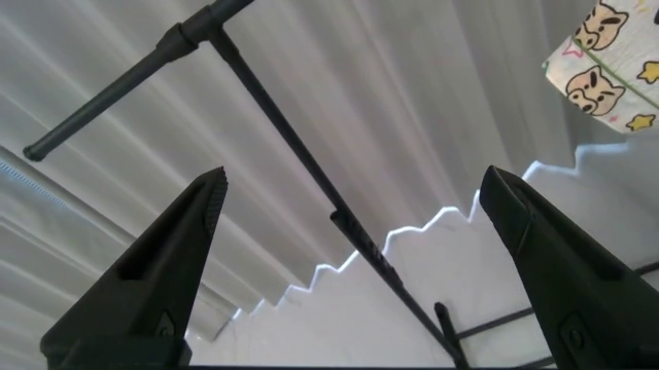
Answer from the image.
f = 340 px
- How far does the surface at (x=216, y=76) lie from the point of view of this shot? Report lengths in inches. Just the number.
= 40.8
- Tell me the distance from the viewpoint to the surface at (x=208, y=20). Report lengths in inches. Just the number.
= 17.3
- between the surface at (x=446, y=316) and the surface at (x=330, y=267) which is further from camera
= surface at (x=330, y=267)
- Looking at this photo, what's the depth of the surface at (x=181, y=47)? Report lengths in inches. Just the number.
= 18.6
